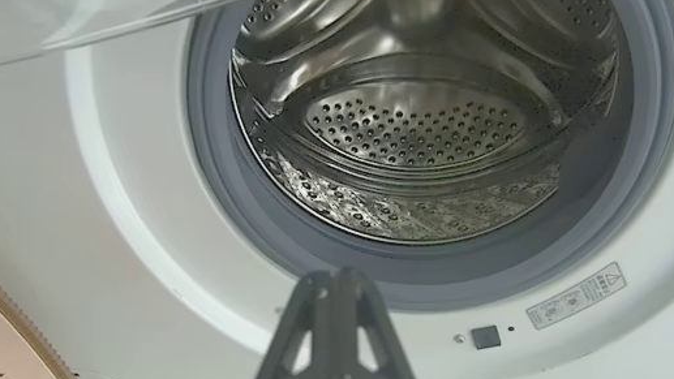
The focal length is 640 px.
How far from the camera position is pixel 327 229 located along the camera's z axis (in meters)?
0.57

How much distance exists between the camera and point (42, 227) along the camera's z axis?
537 mm

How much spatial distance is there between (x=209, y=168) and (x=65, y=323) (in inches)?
8.80

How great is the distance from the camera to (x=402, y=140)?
867 millimetres

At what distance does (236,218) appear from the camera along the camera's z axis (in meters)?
0.53

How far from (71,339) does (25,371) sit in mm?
69

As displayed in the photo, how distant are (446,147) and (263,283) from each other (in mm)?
389

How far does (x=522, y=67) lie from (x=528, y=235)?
0.35m

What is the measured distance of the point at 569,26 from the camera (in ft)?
2.49

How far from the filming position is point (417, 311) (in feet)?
1.82

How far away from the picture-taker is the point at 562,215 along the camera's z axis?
50.7 cm

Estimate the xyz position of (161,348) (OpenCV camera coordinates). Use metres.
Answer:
(-0.165, 0.149, 0.591)

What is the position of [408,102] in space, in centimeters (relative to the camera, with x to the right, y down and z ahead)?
(9.3, -11.2, 85.4)

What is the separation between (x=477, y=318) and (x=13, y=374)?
0.40m

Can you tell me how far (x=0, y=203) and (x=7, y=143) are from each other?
60 mm

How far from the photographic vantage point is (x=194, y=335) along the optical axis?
576mm

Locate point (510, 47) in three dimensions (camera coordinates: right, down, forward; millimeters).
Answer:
(213, -173, 807)

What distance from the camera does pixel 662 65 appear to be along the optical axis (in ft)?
1.41
